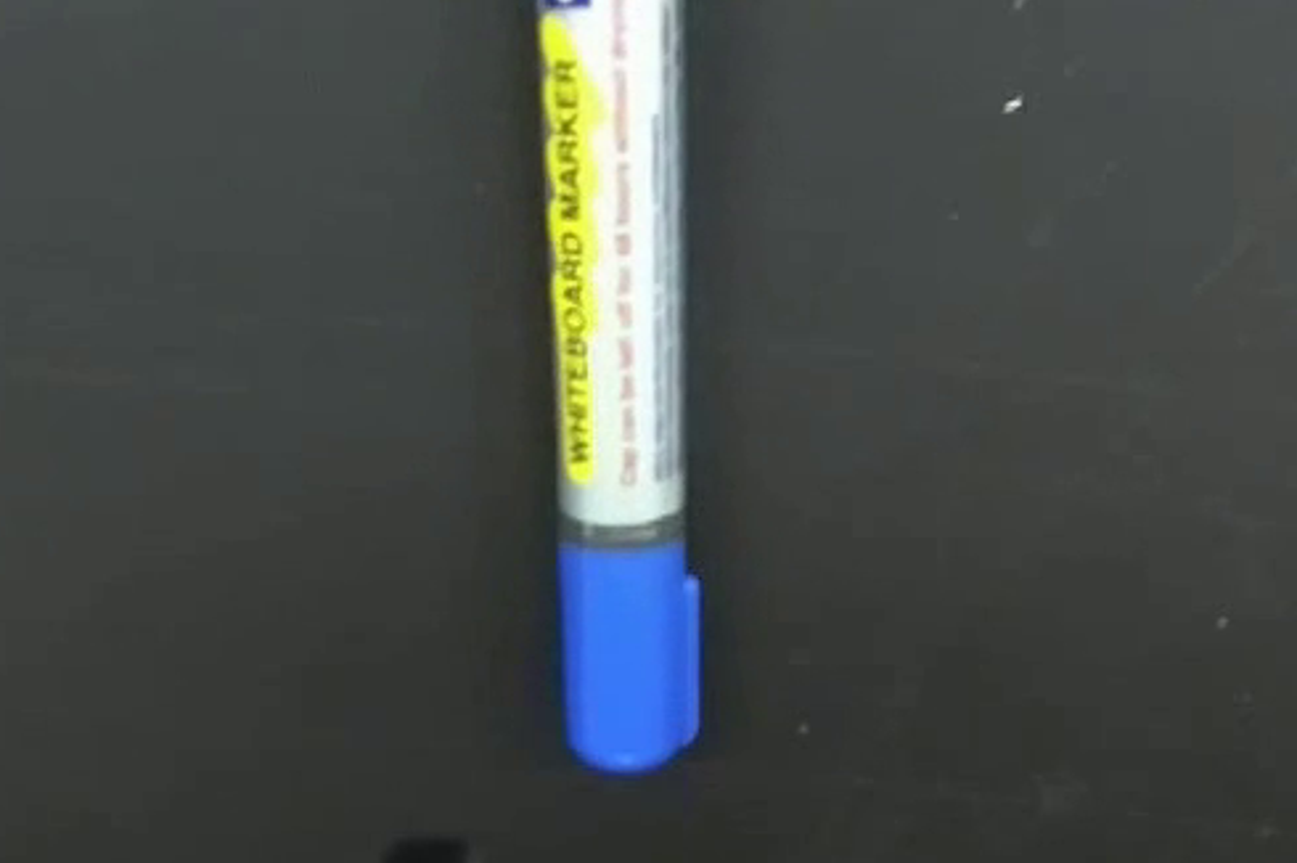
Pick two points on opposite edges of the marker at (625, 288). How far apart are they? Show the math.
Real span ≈ 1.8 cm
Edges: (547, 290), (685, 287)
Span in pixels = sqrt((685 - 547)^2 + (290 - 287)^2) = 138 px
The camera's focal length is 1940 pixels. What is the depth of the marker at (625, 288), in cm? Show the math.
Distance from the camera = focal length * real span / span in pixels = 1940 * 1.8 / 138 = 25.3 cm
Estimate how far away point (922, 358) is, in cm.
27.6
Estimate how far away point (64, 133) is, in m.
0.256
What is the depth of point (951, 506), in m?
0.287
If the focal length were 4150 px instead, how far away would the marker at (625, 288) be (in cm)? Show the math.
Distance from the camera = focal length * real span / span in pixels = 4150 * 1.8 / 138 = 54.1 cm
